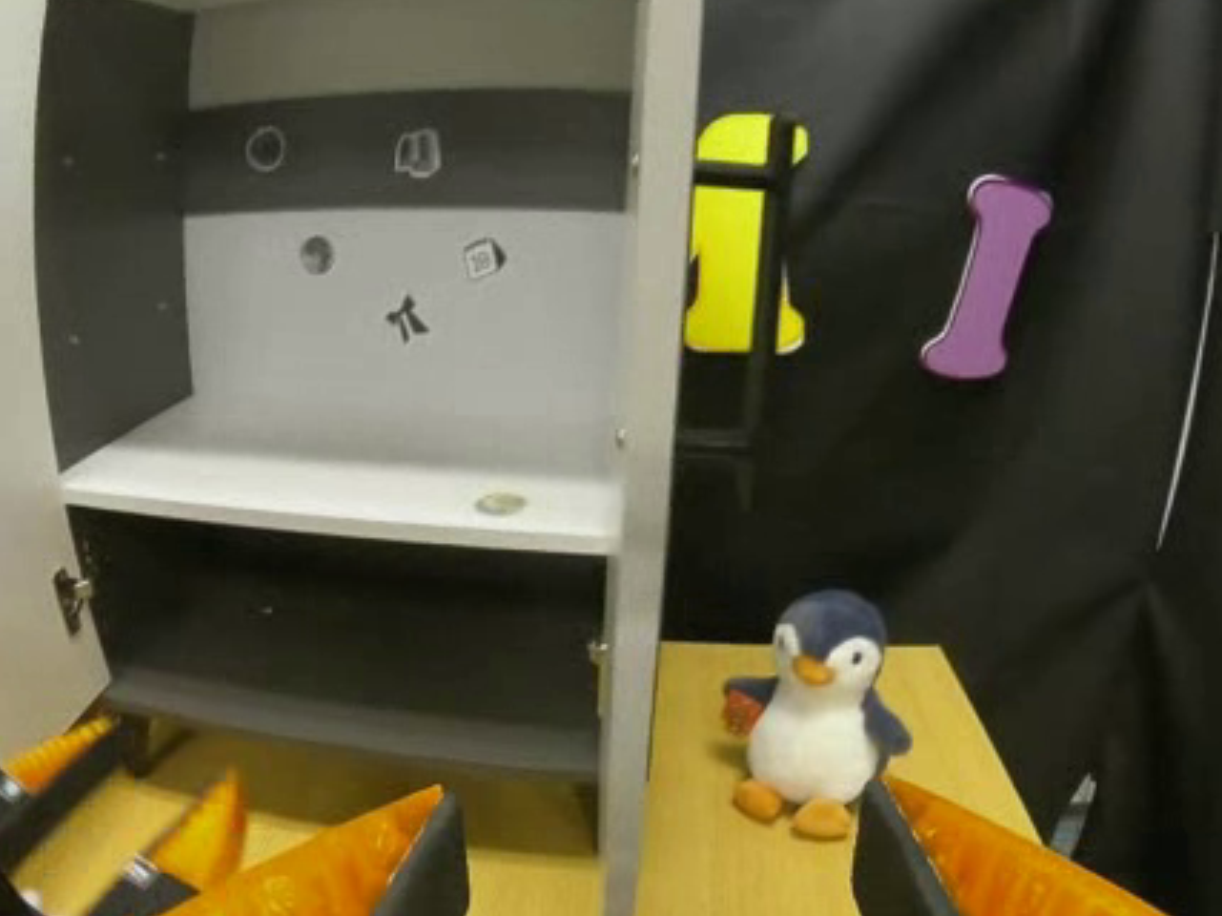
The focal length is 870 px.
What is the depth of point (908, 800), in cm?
13.8
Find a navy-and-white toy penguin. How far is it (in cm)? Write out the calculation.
Pixel: (819, 711)
Edges: (732, 724), (889, 710)
Size in the image = sqrt((889 - 732)**2 + (724 - 710)**2) = 158 px
Actual size ~ 14.0 cm
Depth = focal length * actual size / size in the image = 870 * 14.0 / 158 = 77.1 cm
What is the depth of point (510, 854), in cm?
66.2
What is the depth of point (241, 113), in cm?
71.2
